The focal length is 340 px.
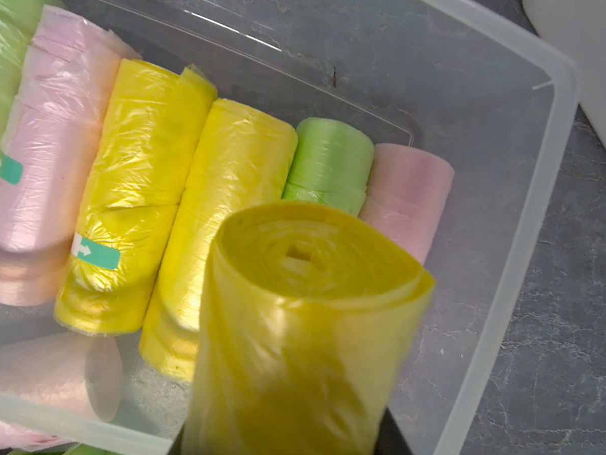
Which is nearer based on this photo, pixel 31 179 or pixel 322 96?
pixel 31 179

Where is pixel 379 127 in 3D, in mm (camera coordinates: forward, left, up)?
(227, -50, 63)

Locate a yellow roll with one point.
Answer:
(307,334)

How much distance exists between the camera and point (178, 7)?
199mm

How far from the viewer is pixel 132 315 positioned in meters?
0.173

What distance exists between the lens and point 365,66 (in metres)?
0.221

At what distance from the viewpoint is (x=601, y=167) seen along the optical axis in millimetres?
260

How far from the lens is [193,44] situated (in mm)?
203

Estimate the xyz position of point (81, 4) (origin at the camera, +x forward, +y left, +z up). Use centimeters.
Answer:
(19.0, 13.4, 12.5)

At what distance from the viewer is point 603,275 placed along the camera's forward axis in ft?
0.884

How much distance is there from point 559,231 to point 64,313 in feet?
1.055

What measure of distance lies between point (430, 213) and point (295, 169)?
7.9 cm

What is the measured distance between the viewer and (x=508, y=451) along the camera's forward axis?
0.272 m

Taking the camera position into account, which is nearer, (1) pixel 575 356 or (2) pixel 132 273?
(2) pixel 132 273

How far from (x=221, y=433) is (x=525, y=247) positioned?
0.473 feet

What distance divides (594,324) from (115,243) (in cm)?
33.6

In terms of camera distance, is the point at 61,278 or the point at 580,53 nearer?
the point at 61,278

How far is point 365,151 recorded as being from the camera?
0.185 metres
